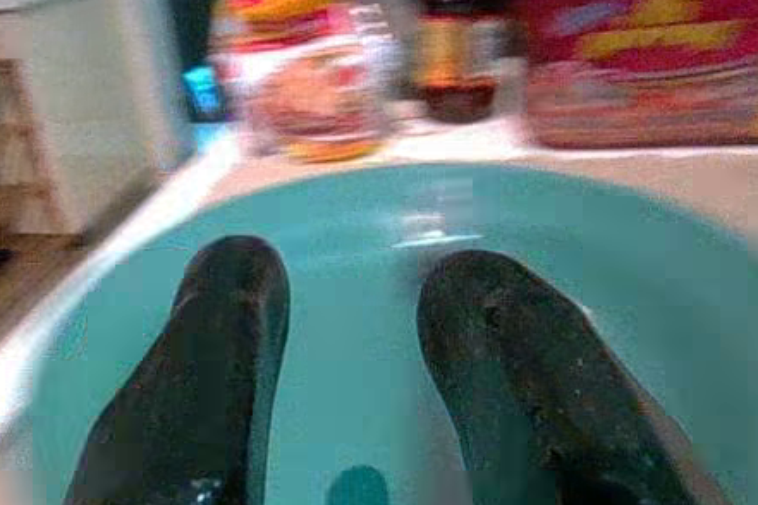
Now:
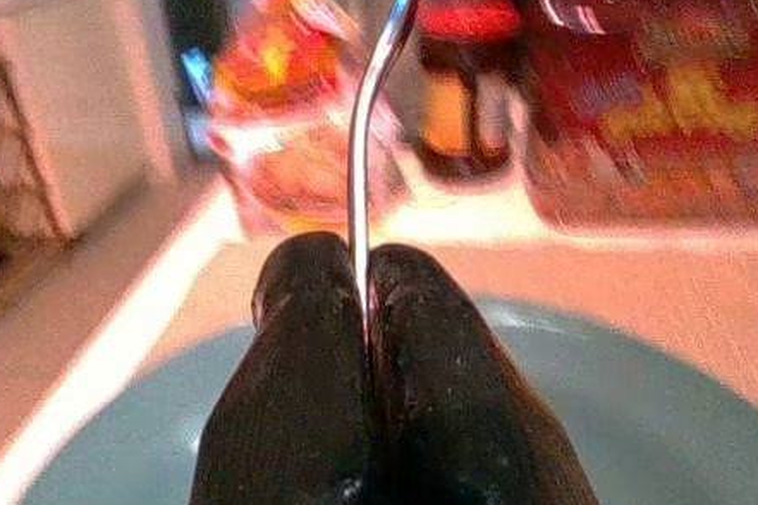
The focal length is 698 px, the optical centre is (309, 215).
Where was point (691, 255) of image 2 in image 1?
[668, 161]
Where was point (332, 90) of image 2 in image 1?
[333, 19]
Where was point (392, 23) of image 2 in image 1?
moved
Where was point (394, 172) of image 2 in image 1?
[391, 104]
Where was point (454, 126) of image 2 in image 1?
[447, 61]
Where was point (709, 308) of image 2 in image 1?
[682, 198]
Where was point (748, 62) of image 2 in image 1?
out of view
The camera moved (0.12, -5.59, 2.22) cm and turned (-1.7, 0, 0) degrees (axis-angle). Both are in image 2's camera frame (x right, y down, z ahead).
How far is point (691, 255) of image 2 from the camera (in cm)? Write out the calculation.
Match in image 1: (668, 161)
Lens distortion: small
Without the rotation = (668, 161) rotated by (1.7, 0, 0) degrees = (669, 140)
Disparity in y = 140 − 255 = -115 px
Pixels from centre = 140 − 215 = -75 px
Depth = (focal length × move down − pixels from centre × move ahead) / disparity = (698 × (-5.59) − (-75) × 2.22) / (-115) = (-3901.82 − (-166.5)) / (-115) = -3735.32 / (-115) = 32.5 cm
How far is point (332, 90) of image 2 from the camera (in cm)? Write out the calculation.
Match in image 1: (333, 19)
Lens distortion: small
Without the rotation = (333, 19) rotated by (1.7, 0, 0) degrees = (333, -4)
Disparity in y = -4 − 90 = -94 px
Pixels from centre = -4 − 215 = -219 px
Depth = (focal length × move down − pixels from centre × move ahead) / disparity = (698 × (-5.59) − (-219) × 2.22) / (-94) = (-3901.82 − (-486.18)) / (-94) = -3415.64 / (-94) = 36.3 cm
